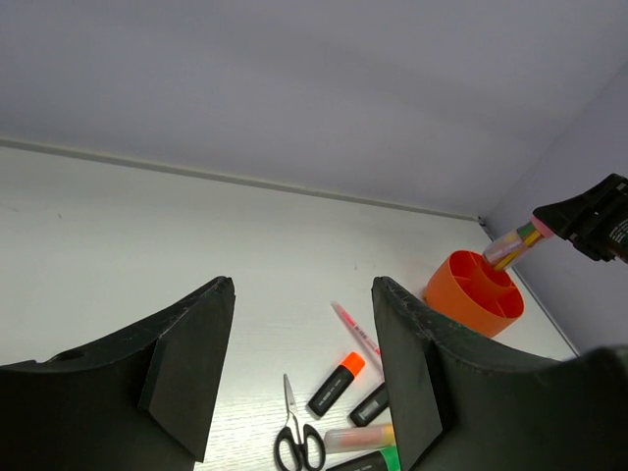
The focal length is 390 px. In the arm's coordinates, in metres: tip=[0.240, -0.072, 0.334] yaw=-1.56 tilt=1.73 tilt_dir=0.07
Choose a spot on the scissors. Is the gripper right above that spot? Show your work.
Scissors: pixel (295, 436)
Spot straight below the gripper: below the image
Error right in the image ≈ 0.111 m
Error up in the image ≈ 0.080 m
Image right, in the arm's axes = (cos(yaw), sin(yaw)) = (cos(-1.56), sin(-1.56)) = (0.011, -1.000)
Image up, in the arm's axes = (-sin(yaw), cos(yaw)) = (1.000, 0.011)
Move = error right × image right + error up × image up = 0.111 × (0.011, -1.000) + 0.080 × (1.000, 0.011) = (0.081, -0.110) m
Goal = tip + move = (0.240, -0.072) + (0.081, -0.110) = (0.321, -0.182) m
Length of the move = √(0.081² + (-0.110)²) = 0.137 m
Lined up (within 0.02 m)? 0.137 ≥ 0.02, so no
